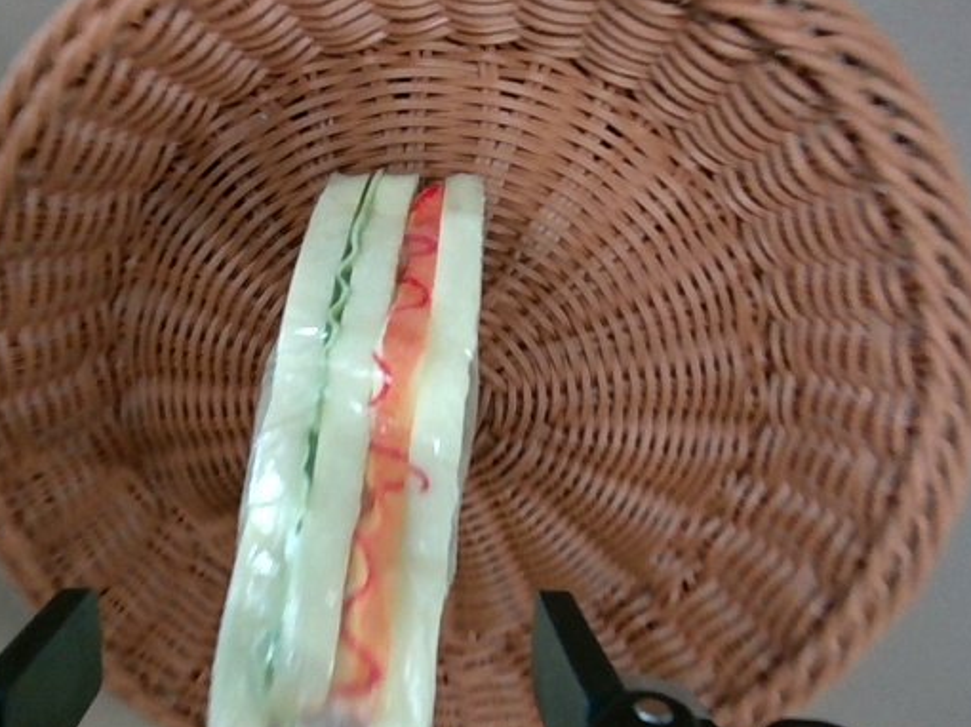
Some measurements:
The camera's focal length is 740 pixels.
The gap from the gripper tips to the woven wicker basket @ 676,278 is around 0.149 meters.
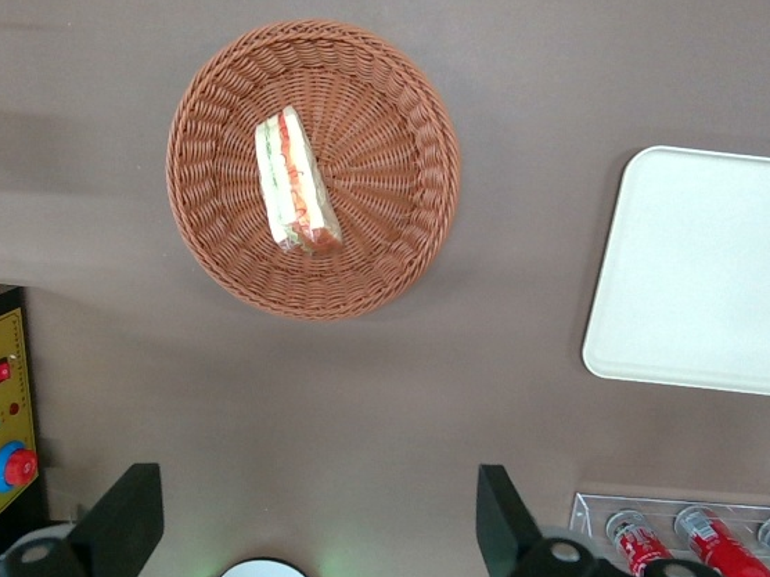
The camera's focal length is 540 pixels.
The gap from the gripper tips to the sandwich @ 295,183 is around 0.373 meters.
